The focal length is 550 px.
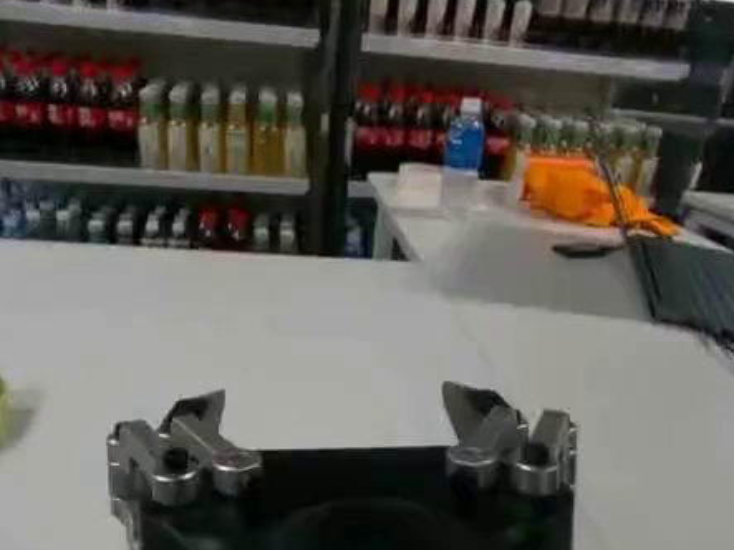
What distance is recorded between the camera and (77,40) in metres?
1.48

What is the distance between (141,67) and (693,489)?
161.2 centimetres

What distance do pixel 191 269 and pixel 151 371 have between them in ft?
0.76

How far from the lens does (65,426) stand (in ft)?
1.22

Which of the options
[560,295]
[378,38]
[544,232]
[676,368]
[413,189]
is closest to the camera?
[676,368]

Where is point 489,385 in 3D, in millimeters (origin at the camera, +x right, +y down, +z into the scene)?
(108, 98, 497)

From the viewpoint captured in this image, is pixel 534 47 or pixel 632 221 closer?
pixel 632 221

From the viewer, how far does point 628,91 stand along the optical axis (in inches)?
68.02

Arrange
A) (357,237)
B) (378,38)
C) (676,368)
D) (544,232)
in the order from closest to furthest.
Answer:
(676,368), (544,232), (378,38), (357,237)

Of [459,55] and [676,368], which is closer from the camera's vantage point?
[676,368]

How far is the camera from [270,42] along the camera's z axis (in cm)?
131.8

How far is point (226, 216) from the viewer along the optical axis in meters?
1.47

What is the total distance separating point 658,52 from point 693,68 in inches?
3.81

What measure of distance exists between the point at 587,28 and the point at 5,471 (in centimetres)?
158.2

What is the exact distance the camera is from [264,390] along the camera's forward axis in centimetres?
44.7

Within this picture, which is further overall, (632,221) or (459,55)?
(459,55)

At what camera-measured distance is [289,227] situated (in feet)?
4.95

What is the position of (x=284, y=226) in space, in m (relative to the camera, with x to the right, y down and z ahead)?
(-0.232, -0.135, 1.516)

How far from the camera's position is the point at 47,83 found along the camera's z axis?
126.4cm

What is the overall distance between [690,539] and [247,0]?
53.39 inches

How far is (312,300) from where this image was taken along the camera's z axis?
618mm

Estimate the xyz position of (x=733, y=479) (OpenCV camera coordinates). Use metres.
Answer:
(0.267, 0.150, 0.417)

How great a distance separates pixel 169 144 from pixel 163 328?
961 mm
